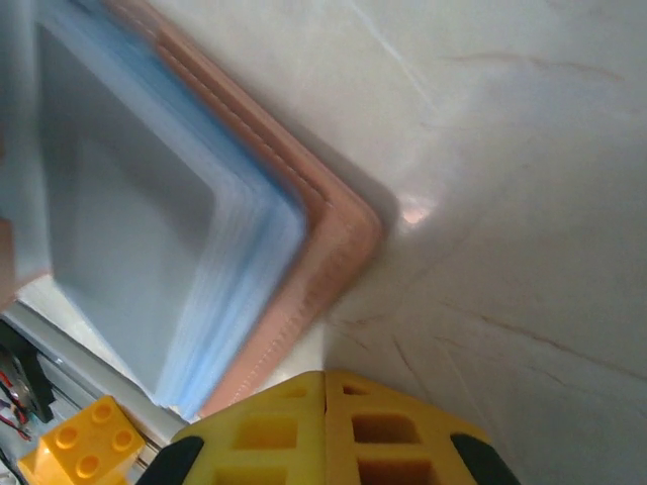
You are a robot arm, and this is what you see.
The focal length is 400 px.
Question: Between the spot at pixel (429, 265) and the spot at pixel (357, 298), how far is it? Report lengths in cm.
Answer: 1.7 centimetres

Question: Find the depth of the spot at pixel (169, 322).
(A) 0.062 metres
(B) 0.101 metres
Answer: (B) 0.101 metres

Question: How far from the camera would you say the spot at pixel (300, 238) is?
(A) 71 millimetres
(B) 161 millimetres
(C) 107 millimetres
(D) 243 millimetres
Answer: (A) 71 millimetres

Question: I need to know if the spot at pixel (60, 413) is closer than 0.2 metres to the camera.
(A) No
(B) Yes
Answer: (A) No

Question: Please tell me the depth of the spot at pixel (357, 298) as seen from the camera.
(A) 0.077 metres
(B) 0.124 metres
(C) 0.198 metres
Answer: (A) 0.077 metres

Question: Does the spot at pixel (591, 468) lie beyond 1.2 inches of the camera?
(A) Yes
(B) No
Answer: (A) Yes

